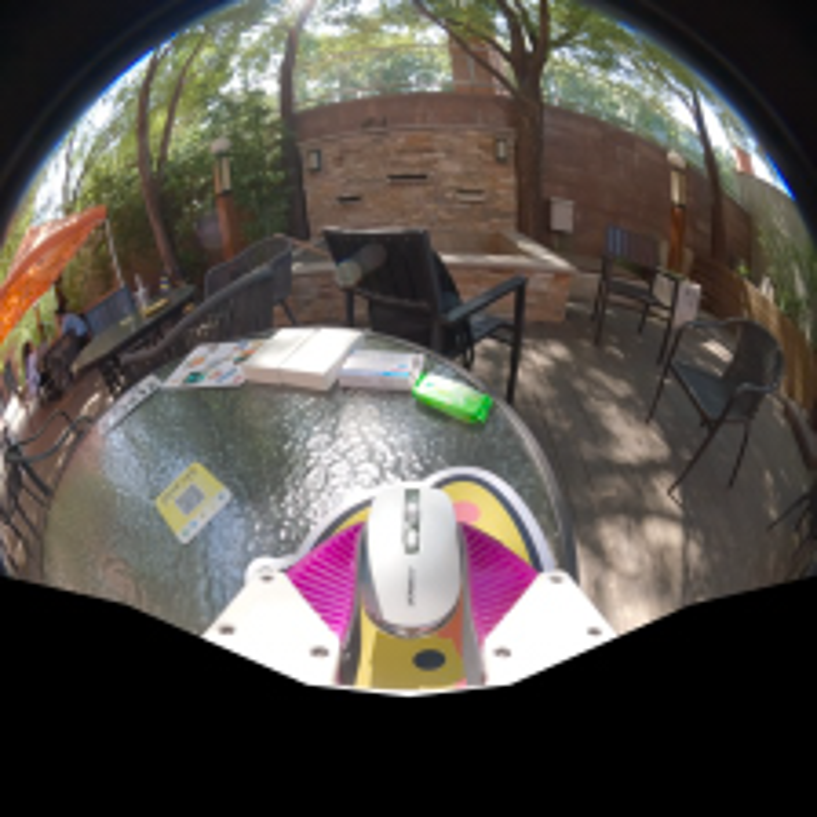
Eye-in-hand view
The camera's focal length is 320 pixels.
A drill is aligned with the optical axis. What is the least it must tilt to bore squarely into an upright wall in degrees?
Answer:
39°
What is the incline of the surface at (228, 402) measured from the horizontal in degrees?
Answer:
0°
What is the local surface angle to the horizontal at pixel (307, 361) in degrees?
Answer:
3°
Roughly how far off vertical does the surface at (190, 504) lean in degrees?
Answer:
90°
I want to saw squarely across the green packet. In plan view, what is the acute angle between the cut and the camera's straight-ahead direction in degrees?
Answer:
36°
